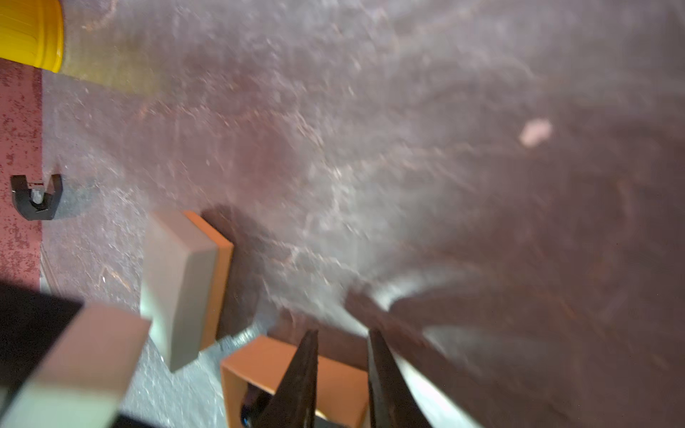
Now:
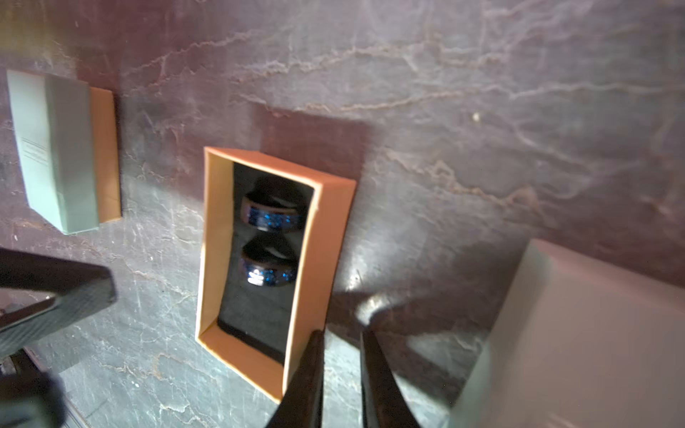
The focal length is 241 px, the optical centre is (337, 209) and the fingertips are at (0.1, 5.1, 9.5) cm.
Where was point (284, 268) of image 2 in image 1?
out of view
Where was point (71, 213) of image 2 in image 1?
[177, 354]
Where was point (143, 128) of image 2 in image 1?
[257, 289]
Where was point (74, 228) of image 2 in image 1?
[175, 367]
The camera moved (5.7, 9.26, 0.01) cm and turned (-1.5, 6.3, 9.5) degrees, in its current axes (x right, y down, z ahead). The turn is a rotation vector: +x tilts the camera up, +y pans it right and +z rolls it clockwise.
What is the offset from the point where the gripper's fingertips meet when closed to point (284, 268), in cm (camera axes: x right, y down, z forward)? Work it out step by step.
In image 1: out of view, so can't triangulate
Depth ≈ 8.9 cm
Right of the camera = (x - centre x) * depth / focal length = (284 - 337) * 8.9 / 241 = -2.0 cm
Down from the camera = (y - centre y) * depth / focal length = (268 - 209) * 8.9 / 241 = 2.2 cm
From the fingertips = (right, down, depth) - fingertips = (-2.0, 2.2, 8.9) - (0.1, 5.1, 9.5) = (-2.1, -2.9, -0.6) cm
Would closing now pinch that exact spot? no
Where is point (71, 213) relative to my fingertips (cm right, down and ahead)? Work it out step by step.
In image 1: (177, 354)
Lens distortion: small
Corrected for the turn = (177, 354) rotated by (1.5, -6.3, -9.5) degrees = (167, 384)
Shift in y = 384 - 213 = 171 px
Pixels from centre = 384 - 209 = 175 px
Depth = (focal length * move down - pixels from centre * move ahead) / shift = (241 * 9.26 - 175 * 0.01) / 171 = (2231.66 - 1.75) / 171 = 2229.91 / 171 = 13.0 cm
Right of the camera = (x - centre x) * depth / focal length = (71 - 337) * 13.0 / 241 = -14.3 cm
Down from the camera = (y - centre y) * depth / focal length = (213 - 209) * 13.0 / 241 = 0.2 cm
From the fingertips = (right, down, depth) - fingertips = (-14.3, 0.2, 13.0) - (0.1, 5.1, 9.5) = (-14.4, -4.9, 3.5) cm
Would closing now pinch that exact spot? no
